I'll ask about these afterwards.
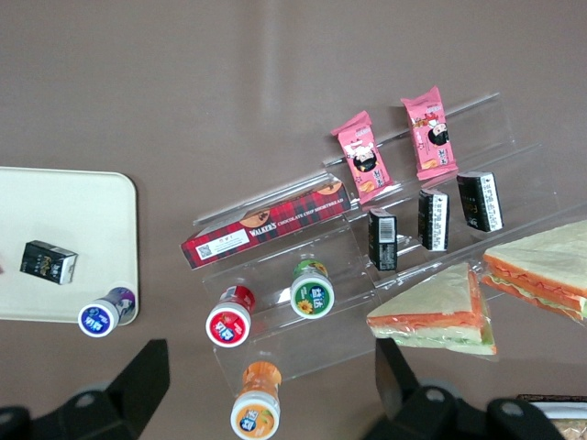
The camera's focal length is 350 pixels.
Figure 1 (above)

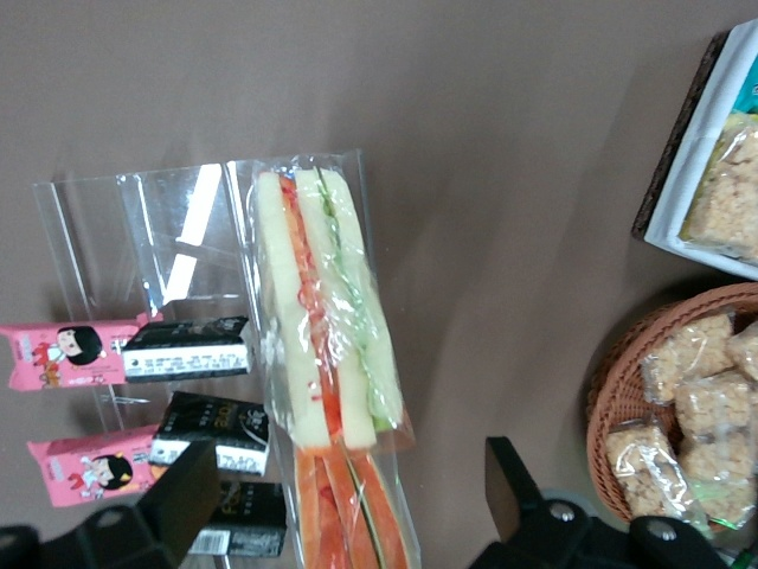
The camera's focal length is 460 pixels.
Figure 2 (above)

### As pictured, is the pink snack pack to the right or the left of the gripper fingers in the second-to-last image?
Right.

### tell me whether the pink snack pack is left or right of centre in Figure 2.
Left.

